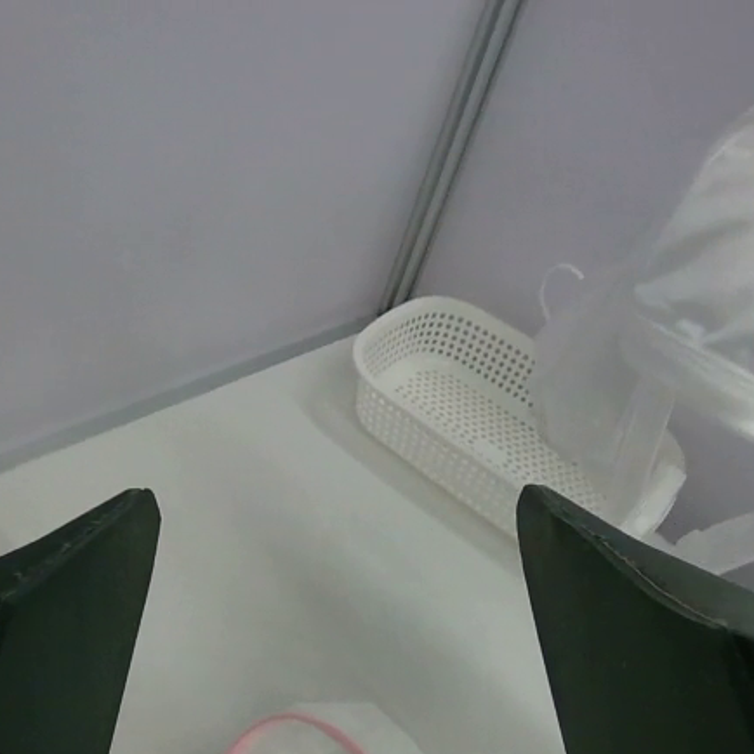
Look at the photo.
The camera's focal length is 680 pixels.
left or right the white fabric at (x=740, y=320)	Right
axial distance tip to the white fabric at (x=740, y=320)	81 millimetres
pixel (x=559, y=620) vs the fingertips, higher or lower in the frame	Lower
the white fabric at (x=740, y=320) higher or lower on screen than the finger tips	Higher
